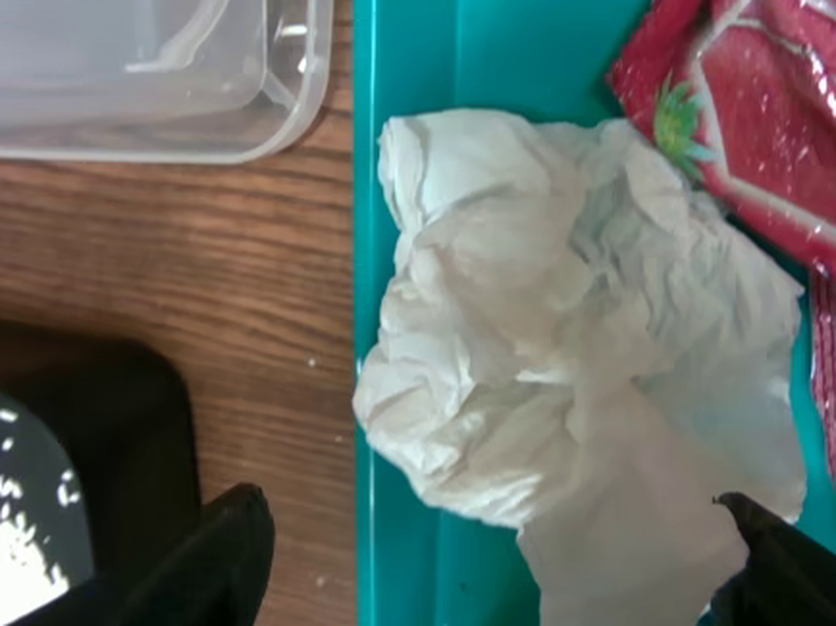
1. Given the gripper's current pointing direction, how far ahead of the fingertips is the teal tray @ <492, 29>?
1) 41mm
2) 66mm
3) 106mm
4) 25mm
2) 66mm
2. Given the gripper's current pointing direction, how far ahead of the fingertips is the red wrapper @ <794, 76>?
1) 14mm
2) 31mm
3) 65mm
2) 31mm
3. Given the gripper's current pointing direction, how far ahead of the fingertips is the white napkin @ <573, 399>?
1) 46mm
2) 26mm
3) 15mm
3) 15mm
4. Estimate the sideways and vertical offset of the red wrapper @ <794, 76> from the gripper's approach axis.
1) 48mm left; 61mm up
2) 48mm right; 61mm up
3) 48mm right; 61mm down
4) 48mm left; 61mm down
2) 48mm right; 61mm up
